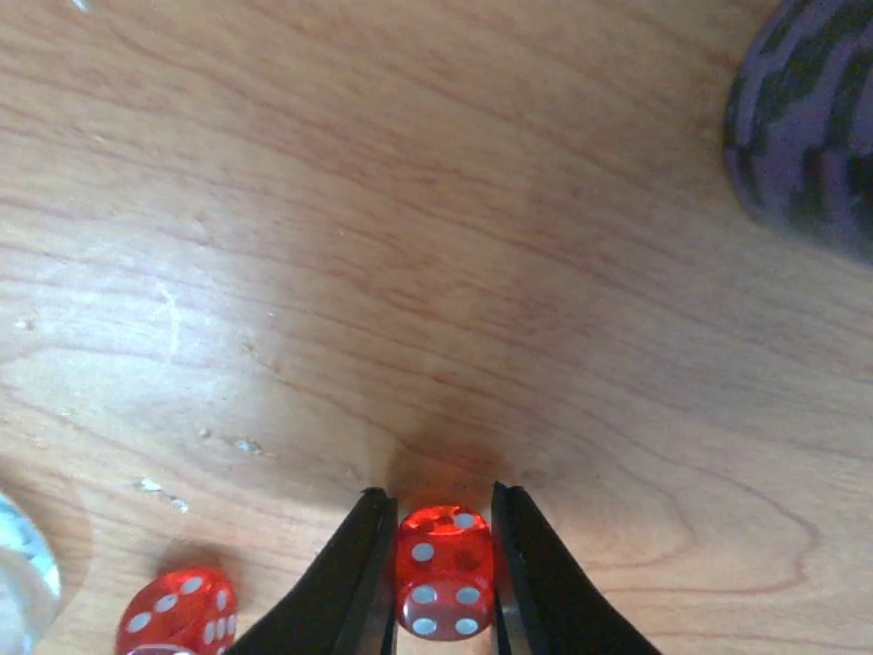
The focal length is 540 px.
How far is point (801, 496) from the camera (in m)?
0.10
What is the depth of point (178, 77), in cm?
7.1
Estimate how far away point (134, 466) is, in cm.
9.4
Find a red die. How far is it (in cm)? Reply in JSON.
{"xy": [186, 610], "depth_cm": 9.6}
